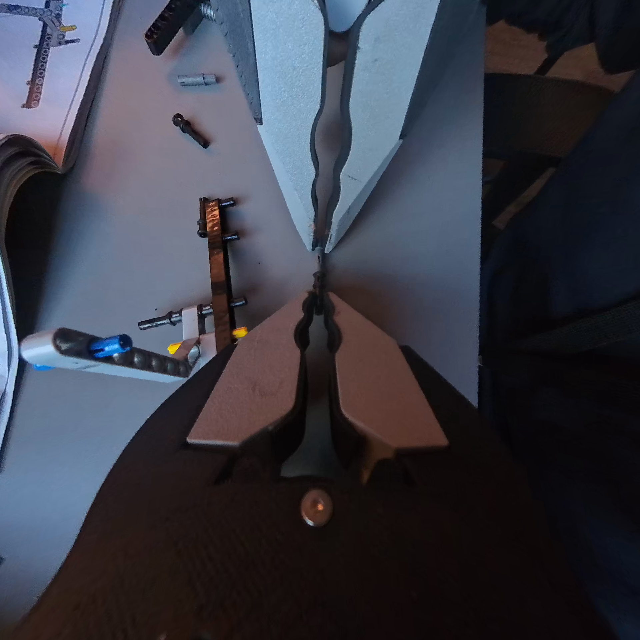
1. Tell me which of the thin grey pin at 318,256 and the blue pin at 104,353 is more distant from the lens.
the thin grey pin
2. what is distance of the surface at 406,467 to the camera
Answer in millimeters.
60 millimeters
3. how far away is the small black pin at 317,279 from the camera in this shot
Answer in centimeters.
14.8 centimeters
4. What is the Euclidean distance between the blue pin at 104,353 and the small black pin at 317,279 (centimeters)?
10.0 centimeters
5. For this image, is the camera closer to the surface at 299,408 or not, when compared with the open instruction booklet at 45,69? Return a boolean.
true
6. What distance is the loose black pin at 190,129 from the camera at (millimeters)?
162 millimeters
